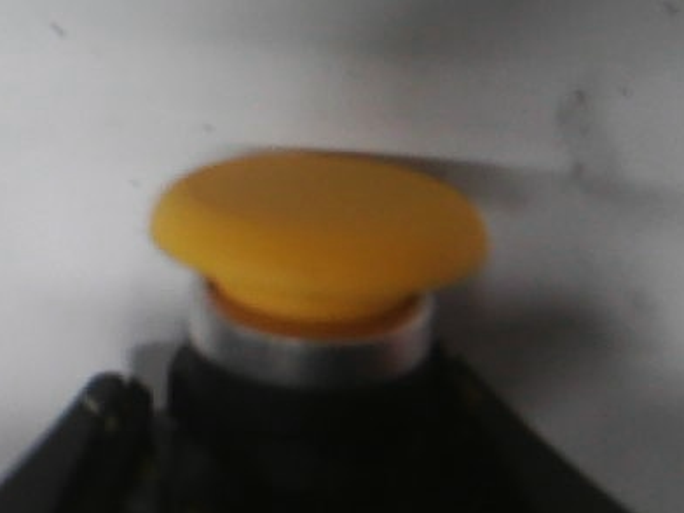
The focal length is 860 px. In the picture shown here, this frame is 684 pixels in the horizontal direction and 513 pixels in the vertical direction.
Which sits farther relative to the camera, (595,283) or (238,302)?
(595,283)

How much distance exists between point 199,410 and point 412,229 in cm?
3.1

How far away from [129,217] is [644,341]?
73 millimetres

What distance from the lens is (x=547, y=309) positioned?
0.397ft

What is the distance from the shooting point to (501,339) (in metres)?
0.123

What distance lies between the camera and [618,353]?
0.122m

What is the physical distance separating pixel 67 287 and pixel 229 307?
0.042 meters

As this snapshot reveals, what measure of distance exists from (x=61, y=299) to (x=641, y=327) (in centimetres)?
8.1

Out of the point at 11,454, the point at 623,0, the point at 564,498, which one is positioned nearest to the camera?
the point at 564,498

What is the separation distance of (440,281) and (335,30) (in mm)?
39

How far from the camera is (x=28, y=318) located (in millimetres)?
125

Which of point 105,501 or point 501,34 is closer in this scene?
point 105,501

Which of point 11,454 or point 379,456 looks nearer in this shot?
point 379,456

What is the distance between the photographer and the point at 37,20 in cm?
11.3

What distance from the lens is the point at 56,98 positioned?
4.57 inches

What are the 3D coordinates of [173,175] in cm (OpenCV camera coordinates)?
(-2.4, -1.1, 11.8)

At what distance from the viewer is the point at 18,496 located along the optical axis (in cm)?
8.2

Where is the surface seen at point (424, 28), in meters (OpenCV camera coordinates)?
(0.011, -0.030, 0.112)

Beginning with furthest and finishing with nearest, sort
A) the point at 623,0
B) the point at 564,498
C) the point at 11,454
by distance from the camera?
the point at 11,454 → the point at 623,0 → the point at 564,498

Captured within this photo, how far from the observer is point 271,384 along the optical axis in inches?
3.62

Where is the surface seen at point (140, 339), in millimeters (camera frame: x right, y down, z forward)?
(-30, 12, 125)

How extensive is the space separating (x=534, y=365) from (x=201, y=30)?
65 millimetres

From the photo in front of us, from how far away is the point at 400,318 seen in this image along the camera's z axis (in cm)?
9.5
